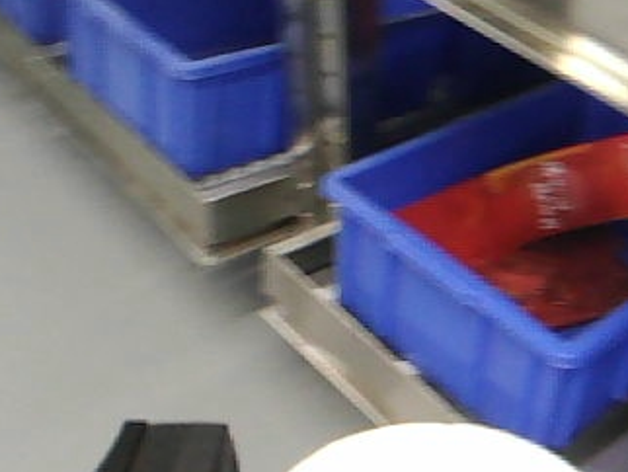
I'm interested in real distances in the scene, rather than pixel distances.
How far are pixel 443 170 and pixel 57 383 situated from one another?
2.209 ft

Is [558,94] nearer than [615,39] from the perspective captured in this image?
No

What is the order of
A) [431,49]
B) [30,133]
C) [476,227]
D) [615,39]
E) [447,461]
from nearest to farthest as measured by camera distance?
[447,461], [615,39], [476,227], [431,49], [30,133]

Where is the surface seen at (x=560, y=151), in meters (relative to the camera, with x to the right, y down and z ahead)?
(0.299, -0.104, 1.151)

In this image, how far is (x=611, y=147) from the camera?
1.125m

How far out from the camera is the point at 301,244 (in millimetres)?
1138

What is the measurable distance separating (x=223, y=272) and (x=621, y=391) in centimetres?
81.9

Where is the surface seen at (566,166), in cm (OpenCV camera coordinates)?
(30.7, -8.5, 115.2)

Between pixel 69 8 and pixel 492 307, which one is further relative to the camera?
pixel 69 8

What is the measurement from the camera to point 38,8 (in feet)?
4.831

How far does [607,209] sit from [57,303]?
87.5 cm

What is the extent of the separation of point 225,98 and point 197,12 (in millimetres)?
353

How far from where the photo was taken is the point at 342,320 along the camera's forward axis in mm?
1053

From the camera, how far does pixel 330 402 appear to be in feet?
4.644

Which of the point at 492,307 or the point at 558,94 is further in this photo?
the point at 558,94

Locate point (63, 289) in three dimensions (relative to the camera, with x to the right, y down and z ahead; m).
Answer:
(-0.391, 0.085, 1.597)

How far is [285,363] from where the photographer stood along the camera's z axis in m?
1.466

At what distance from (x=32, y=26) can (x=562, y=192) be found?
0.820 m

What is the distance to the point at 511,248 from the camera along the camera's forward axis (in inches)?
46.54

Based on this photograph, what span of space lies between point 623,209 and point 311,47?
0.419 metres

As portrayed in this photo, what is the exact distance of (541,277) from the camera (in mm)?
1160

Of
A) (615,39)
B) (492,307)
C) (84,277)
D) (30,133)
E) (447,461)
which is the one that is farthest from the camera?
(30,133)

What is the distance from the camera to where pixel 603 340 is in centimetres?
84.2
